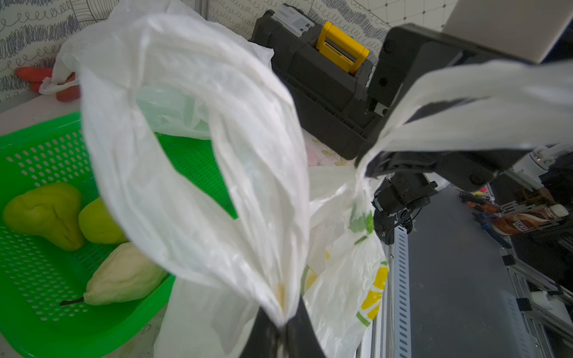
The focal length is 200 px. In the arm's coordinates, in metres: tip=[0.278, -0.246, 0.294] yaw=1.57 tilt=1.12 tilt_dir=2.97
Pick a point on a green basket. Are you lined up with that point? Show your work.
Green basket: pixel (44, 275)
Where the gripper would land if it went straight down: (221, 314)
Gap right in the image ≈ -0.213 m
Gap up in the image ≈ 0.032 m
Image right, in the arm's axes = (cos(yaw), sin(yaw)) = (cos(1.57), sin(1.57)) = (0.001, 1.000)
Image up, in the arm's axes = (-sin(yaw), cos(yaw)) = (-1.000, 0.001)
Move = gap right * image right + gap up * image up = -0.213 * (0.001, 1.000) + 0.032 * (-1.000, 0.001) = (-0.032, -0.213) m
Target = tip + move = (0.278, -0.246) + (-0.032, -0.213) = (0.246, -0.459) m
Distance to move = sqrt((-0.032)^2 + (-0.213)^2) = 0.215 m
Lined up (within 0.02 m)? 0.215 >= 0.02, so no
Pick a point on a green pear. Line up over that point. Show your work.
Green pear: pixel (100, 229)
Where the gripper would land if it went straight down: (221, 314)
Gap right in the image ≈ -0.171 m
Gap up in the image ≈ 0.080 m
Image right, in the arm's axes = (cos(yaw), sin(yaw)) = (cos(1.57), sin(1.57)) = (0.001, 1.000)
Image up, in the arm's axes = (-sin(yaw), cos(yaw)) = (-1.000, 0.001)
Move = gap right * image right + gap up * image up = -0.171 * (0.001, 1.000) + 0.080 * (-1.000, 0.001) = (-0.080, -0.171) m
Target = tip + move = (0.278, -0.246) + (-0.080, -0.171) = (0.198, -0.417) m
Distance to move = sqrt((-0.080)^2 + (-0.171)^2) = 0.189 m
Lined up before the move (within 0.02 m)? 0.189 >= 0.02, so no
